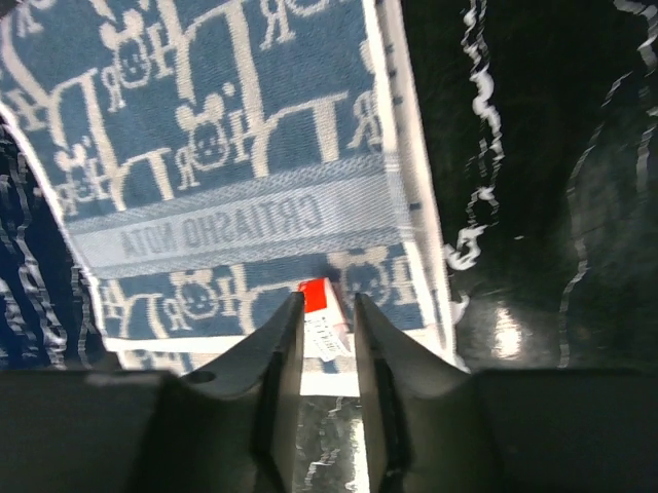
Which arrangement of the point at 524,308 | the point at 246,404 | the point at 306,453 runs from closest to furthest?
the point at 246,404
the point at 524,308
the point at 306,453

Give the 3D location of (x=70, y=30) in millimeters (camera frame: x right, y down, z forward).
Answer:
(-150, -126, 227)

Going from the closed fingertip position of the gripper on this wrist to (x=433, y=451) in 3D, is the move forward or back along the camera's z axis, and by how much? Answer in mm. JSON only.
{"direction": "back", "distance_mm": 97}

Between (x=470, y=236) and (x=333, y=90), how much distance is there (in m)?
0.092

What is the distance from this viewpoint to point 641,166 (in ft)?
0.498

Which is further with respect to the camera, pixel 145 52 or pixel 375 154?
pixel 145 52

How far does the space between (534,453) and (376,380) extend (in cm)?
5.4

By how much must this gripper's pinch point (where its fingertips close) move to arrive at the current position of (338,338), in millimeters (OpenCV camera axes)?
(5, 26, 58)

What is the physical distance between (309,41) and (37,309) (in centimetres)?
32.5

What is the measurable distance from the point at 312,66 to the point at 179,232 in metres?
0.129

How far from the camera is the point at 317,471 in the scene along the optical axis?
26.3 centimetres

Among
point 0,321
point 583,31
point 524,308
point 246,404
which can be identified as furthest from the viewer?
point 0,321

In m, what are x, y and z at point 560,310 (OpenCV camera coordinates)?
(0.101, 0.027, 0.177)

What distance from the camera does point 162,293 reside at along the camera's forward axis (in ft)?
0.870

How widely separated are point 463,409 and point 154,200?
0.810ft

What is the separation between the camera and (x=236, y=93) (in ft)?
0.662

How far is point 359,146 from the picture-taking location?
189mm

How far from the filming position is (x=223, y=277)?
0.244 m

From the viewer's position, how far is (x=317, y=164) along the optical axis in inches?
7.89

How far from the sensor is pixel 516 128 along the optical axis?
165 mm

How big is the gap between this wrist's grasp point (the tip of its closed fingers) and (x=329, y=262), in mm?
65

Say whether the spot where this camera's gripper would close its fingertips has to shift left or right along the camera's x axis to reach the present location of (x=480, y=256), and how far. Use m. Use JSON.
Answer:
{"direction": "right", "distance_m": 0.069}

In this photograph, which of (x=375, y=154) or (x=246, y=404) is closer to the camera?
(x=246, y=404)

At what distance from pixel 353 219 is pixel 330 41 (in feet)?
0.270

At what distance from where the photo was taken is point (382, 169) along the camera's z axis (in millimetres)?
188

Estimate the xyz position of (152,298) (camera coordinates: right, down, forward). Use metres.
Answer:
(-0.122, 0.032, 0.270)

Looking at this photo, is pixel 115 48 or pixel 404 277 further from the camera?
pixel 115 48
